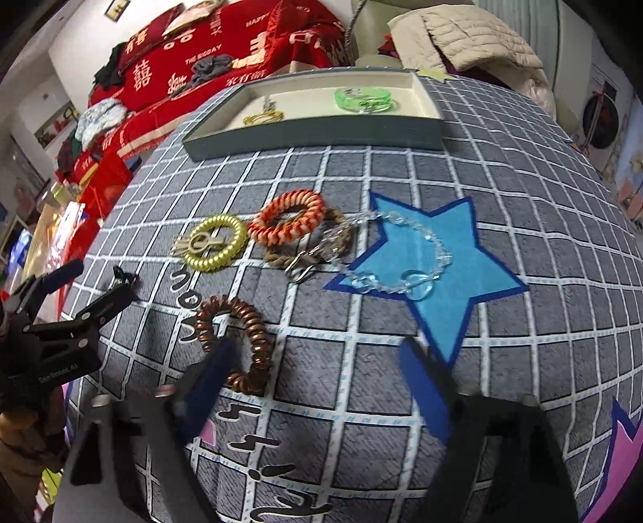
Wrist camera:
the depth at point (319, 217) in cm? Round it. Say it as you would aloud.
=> sixteen centimetres
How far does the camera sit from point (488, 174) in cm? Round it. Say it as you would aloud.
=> seventeen centimetres
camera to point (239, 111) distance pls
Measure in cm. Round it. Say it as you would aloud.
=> thirty-three centimetres
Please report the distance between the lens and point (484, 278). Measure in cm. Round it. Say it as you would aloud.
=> thirteen centimetres
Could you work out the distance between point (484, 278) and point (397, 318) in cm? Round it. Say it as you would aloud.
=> seven centimetres
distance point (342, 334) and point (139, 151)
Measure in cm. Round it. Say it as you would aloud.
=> one hundred seventy-one centimetres
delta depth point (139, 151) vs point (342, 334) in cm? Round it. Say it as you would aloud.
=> one hundred centimetres
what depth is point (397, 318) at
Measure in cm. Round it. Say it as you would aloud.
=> thirteen centimetres
